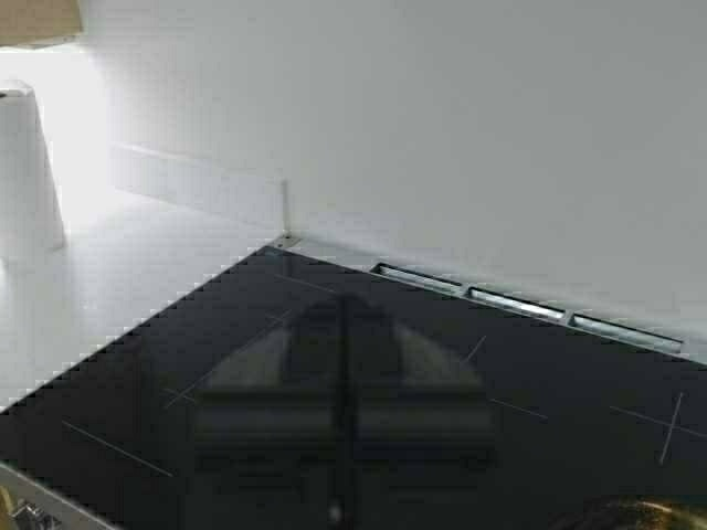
(1) how far pixel (403, 180) from pixel (403, 200)
I need it in mm. Use a full sentence.
Solution: The direct distance between pixel (403, 180) and pixel (403, 200) works out to 30 millimeters.
(2) Estimate depth: pixel (403, 180). I need it in mm. Use a full sentence.
Solution: From the viewpoint of this photo, pixel (403, 180) is 1022 millimeters away.
(3) How far is pixel (403, 200) from me, looking through this camera (mm)? Use a full sentence.
Solution: From the viewpoint of this photo, pixel (403, 200) is 1038 millimeters away.
(4) Seen from the camera, which is farther off, pixel (21, 152) or pixel (182, 377)? Use a full sentence.
Solution: Comparing pixel (182, 377) and pixel (21, 152), the more distant object is pixel (21, 152).
(5) From where this photo was taken, how far away is pixel (367, 244) (mm)? Use a full sentence.
Solution: The distance between the lens and pixel (367, 244) is 1105 millimeters.
(6) distance camera pixel (31, 146)
I need it in mm. Use a full sentence.
Solution: Measured from the camera, pixel (31, 146) is 1061 millimeters away.
(7) How far do you reckon pixel (31, 146) is from pixel (49, 52) (mm)? Use a full sentence.
Solution: The distance of pixel (31, 146) from pixel (49, 52) is about 289 millimeters.
(8) How much distance separates the camera from pixel (49, 52) (mm)? Use a full sentence.
Solution: Pixel (49, 52) lies at roughly 1261 millimeters from the camera.
